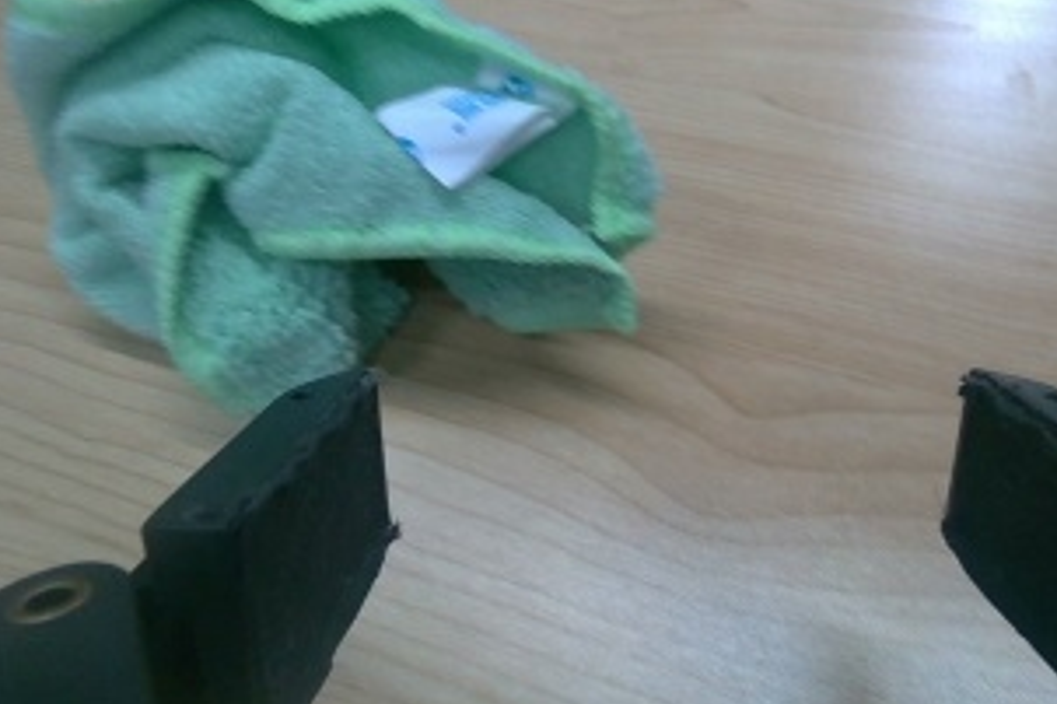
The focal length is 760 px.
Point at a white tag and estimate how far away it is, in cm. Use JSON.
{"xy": [460, 127], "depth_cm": 14.3}
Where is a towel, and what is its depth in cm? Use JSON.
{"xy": [243, 201], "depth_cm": 14.7}
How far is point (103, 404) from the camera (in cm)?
17.5
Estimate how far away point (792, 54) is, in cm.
23.5
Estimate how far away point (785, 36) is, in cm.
24.1
